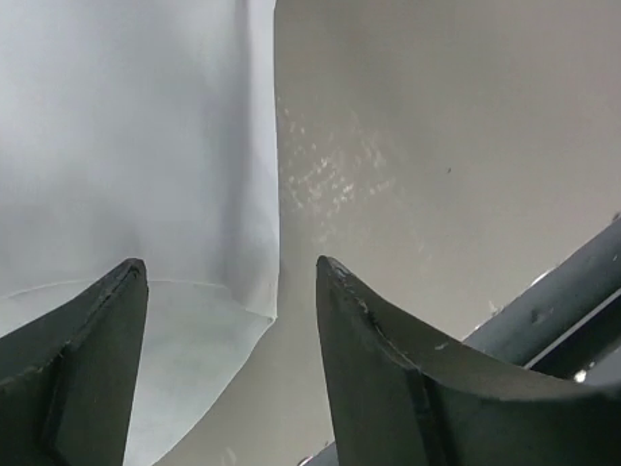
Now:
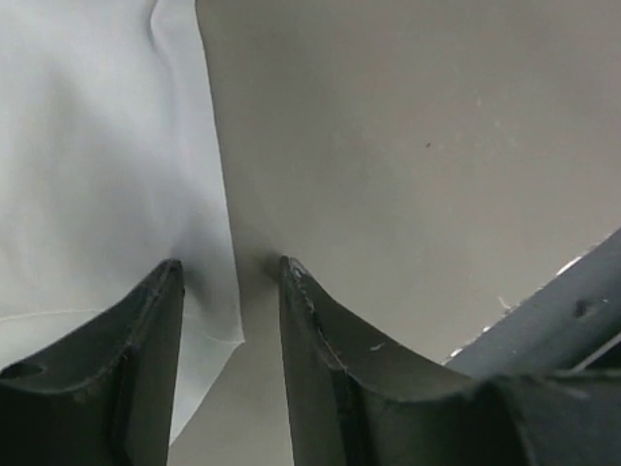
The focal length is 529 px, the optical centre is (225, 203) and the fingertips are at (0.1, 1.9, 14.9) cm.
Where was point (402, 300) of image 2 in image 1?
[415, 299]
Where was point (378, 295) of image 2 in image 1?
[395, 293]
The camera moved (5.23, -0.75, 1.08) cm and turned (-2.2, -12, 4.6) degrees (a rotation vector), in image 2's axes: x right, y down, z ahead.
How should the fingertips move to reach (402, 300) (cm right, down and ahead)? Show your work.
Match in image 1: (415, 299)
Lens distortion: small
With the camera's turn undone = (415, 299) rotated by (2.2, 12, -4.6) degrees = (558, 265)
Disparity in x = 558 - 402 = 156 px
Pixels from centre = 558 - 225 = 333 px
Depth = (focal length × move right - pixels from centre × move ahead) / disparity = (529 × 5.23 - 333 × 1.08) / 156 = (2766.67 - 359.64) / 156 = 2407.03 / 156 = 15.4 cm
Right of the camera = (x - centre x) × depth / focal length = (402 - 225) × 15.4 / 529 = 5.2 cm
Down from the camera = (y - centre y) × depth / focal length = (300 - 203) × 15.4 / 529 = 2.8 cm
Offset = (right, down, depth) - fingertips = (5.2, 2.8, 15.4) - (0.1, 1.9, 14.9) = (5.1, 0.9, 0.5) cm
Would closing now pinch that exact spot? no
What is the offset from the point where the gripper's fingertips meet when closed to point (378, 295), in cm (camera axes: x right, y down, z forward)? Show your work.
Match in image 1: (395, 293)
Lens distortion: small
With the camera's turn undone = (395, 293) rotated by (2.2, 12, -4.6) degrees = (533, 260)
Disparity in x = 533 - 378 = 155 px
Pixels from centre = 533 - 225 = 308 px
Depth = (focal length × move right - pixels from centre × move ahead) / disparity = (529 × 5.23 - 308 × 1.08) / 155 = (2766.67 - 332.64) / 155 = 2434.03 / 155 = 15.7 cm
Right of the camera = (x - centre x) × depth / focal length = (378 - 225) × 15.7 / 529 = 4.5 cm
Down from the camera = (y - centre y) × depth / focal length = (295 - 203) × 15.7 / 529 = 2.7 cm
Offset = (right, down, depth) - fingertips = (4.5, 2.7, 15.7) - (0.1, 1.9, 14.9) = (4.4, 0.8, 0.8) cm
Would closing now pinch that exact spot? maybe
